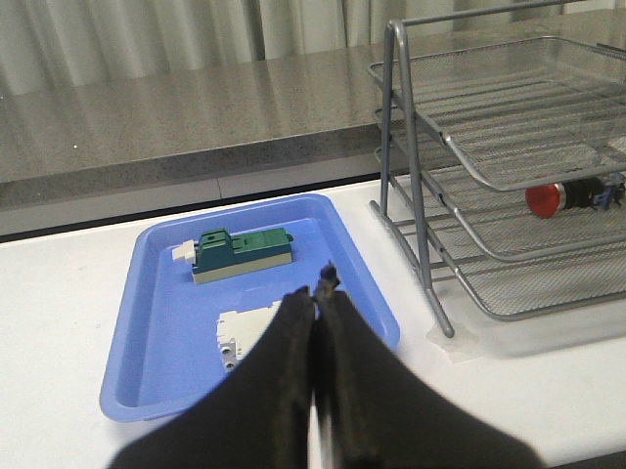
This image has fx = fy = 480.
Distance of pixel (102, 211) from camera < 900mm?
(1) No
(2) Yes
Answer:
(2)
For this image, determine the depth of pixel (389, 171).
(1) 632mm
(2) 1245mm
Answer:
(1)
How far does pixel (188, 143) lie from the point of view of this shot?
(1) 397mm
(2) 742mm
Answer:
(2)
From the viewpoint of this shot, is pixel (151, 231) under 400mm away?
(1) Yes
(2) No
Answer:
(2)
How far apart, point to point, are pixel (102, 211) and pixel (389, 171)?
(1) 213mm
(2) 439mm
(3) 904mm
Answer:
(2)
I want to know how far pixel (50, 375) is from the camera.
(1) 474mm
(2) 84mm
(3) 149mm
(4) 266mm
Answer:
(1)
How much distance separates the camera from pixel (526, 304)?
(1) 103mm
(2) 470mm
(3) 220mm
Answer:
(2)
